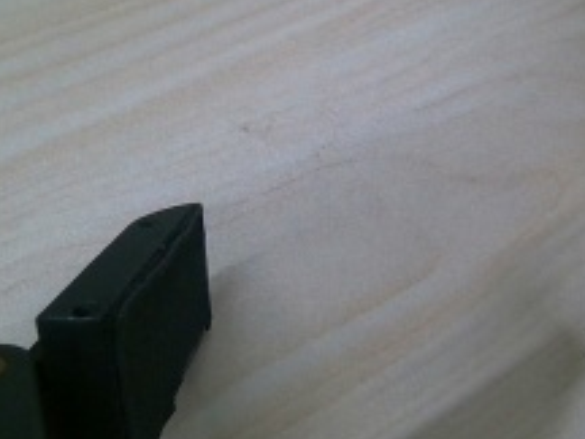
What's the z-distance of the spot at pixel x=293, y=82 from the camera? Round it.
In this image, the depth of the spot at pixel x=293, y=82 is roughly 13 centimeters.
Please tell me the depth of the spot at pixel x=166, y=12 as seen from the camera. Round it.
The image puts the spot at pixel x=166, y=12 at a depth of 14 centimeters.
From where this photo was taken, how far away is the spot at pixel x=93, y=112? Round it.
The scene depth at the spot at pixel x=93, y=112 is 13 centimeters.
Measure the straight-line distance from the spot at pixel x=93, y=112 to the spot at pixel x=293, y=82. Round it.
The distance separating the spot at pixel x=93, y=112 and the spot at pixel x=293, y=82 is roughly 4 centimeters.
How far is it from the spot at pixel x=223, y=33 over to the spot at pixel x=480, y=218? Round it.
The direct distance between the spot at pixel x=223, y=33 and the spot at pixel x=480, y=218 works out to 7 centimeters.
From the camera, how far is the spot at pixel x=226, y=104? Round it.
Measured from the camera, the spot at pixel x=226, y=104 is 13 centimeters away.
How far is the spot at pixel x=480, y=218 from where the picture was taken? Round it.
Along the camera's viewing axis, the spot at pixel x=480, y=218 is 12 centimeters out.
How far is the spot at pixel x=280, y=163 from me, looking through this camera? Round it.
The camera sees the spot at pixel x=280, y=163 at a depth of 13 centimeters.
